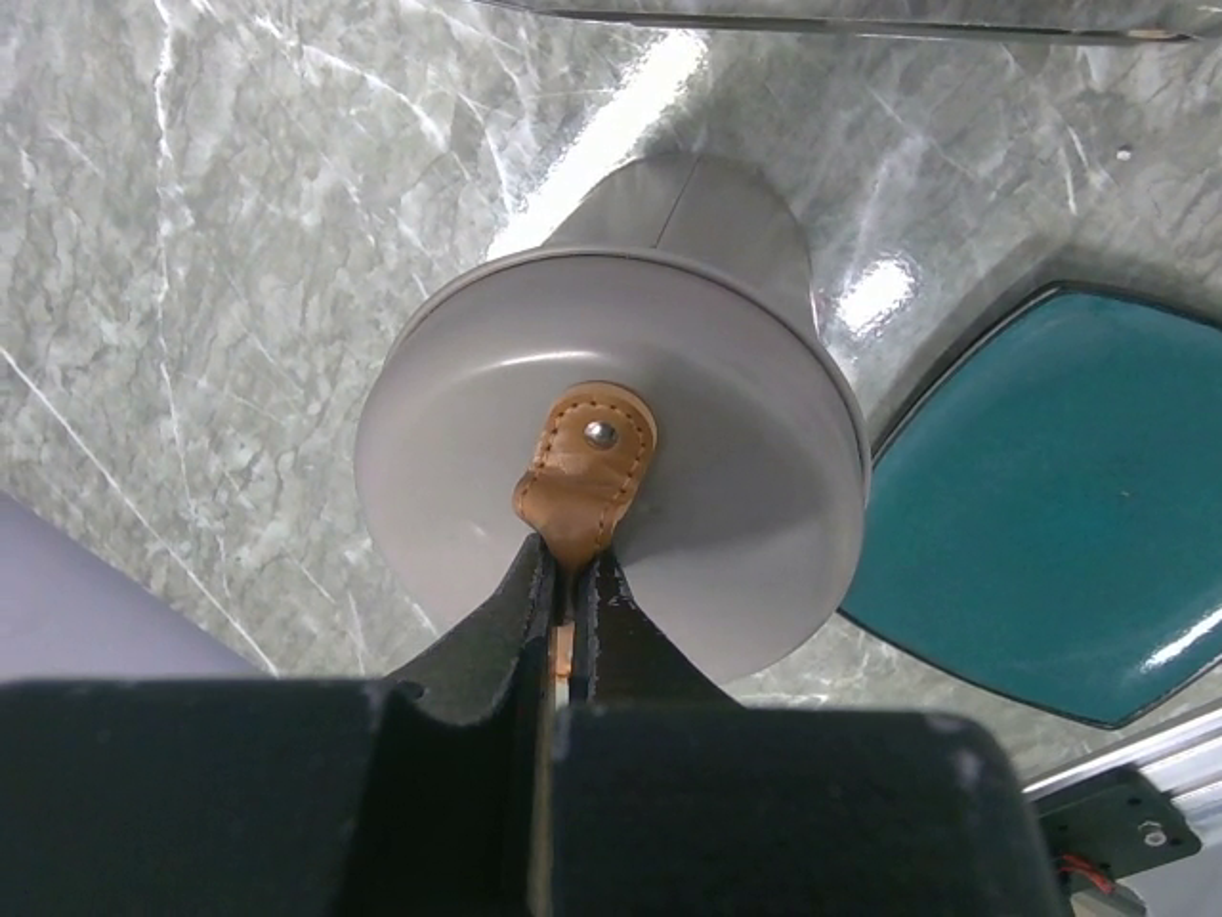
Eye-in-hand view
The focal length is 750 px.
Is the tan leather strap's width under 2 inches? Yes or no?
yes
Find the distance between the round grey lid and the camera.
5.5 inches
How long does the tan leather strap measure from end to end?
1.2 inches
